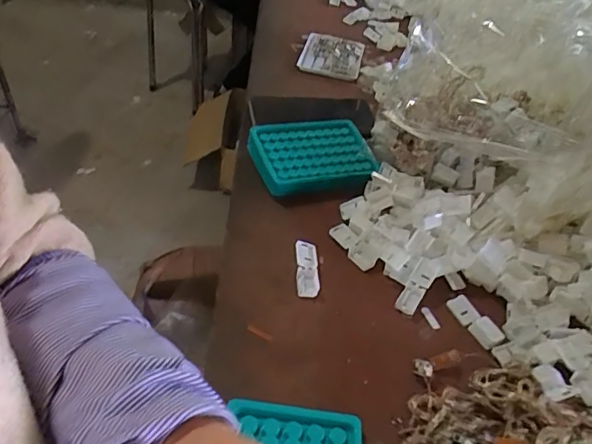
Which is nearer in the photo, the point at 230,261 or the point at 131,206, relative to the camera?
the point at 230,261

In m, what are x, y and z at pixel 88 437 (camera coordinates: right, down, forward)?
(-0.102, 0.106, 0.248)

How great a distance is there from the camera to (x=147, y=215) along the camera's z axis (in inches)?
62.86

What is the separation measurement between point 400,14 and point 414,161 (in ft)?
1.899

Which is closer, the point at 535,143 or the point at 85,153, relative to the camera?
the point at 535,143

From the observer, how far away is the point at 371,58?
87.4 centimetres

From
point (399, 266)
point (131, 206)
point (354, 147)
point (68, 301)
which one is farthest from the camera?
point (131, 206)

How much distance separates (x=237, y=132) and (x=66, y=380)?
5.250 ft

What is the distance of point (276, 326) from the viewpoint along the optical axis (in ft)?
1.400

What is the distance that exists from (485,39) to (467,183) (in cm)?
34.0

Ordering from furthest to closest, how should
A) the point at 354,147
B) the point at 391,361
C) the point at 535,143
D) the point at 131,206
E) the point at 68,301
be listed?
the point at 131,206, the point at 354,147, the point at 535,143, the point at 391,361, the point at 68,301

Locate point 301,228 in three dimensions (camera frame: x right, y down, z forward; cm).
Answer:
(0.5, 0.6, 51.1)

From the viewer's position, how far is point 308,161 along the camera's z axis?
57.4 cm

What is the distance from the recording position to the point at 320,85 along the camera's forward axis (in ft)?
2.556

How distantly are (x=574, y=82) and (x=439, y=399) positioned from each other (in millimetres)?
437

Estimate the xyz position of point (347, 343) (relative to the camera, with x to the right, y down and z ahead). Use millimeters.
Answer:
(44, 103, 425)

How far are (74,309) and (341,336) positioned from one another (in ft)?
0.706

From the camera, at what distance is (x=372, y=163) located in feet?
1.913

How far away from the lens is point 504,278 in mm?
475

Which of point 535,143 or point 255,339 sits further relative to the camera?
point 535,143

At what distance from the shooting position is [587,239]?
48.9 cm

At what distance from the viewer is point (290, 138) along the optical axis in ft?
1.959

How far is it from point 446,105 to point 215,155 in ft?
3.946
